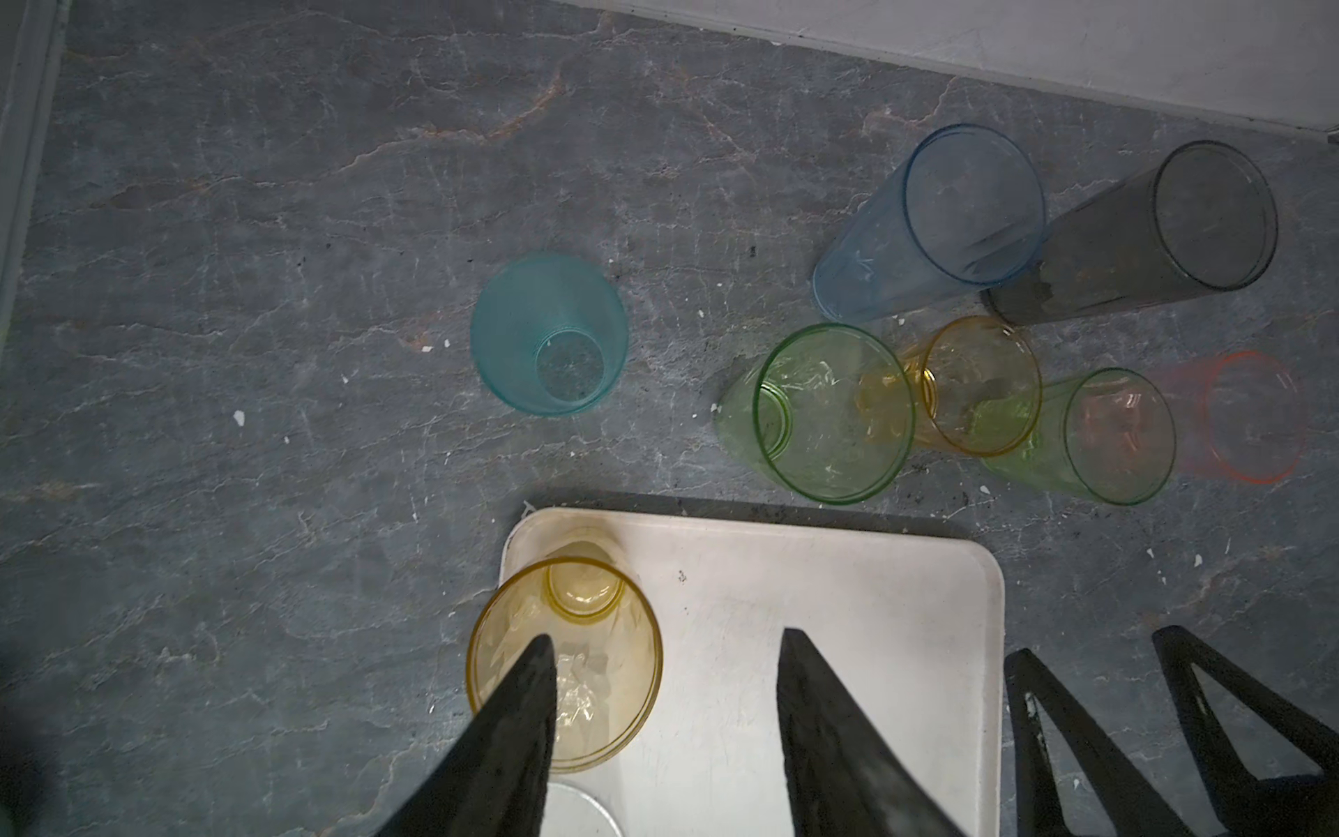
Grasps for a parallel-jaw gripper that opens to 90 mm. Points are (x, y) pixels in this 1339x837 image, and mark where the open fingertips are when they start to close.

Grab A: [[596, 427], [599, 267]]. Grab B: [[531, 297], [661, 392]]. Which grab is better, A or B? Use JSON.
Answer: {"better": "A", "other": "finger_hits_object"}

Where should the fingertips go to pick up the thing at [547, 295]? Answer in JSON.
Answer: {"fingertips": [[468, 342], [613, 278]]}

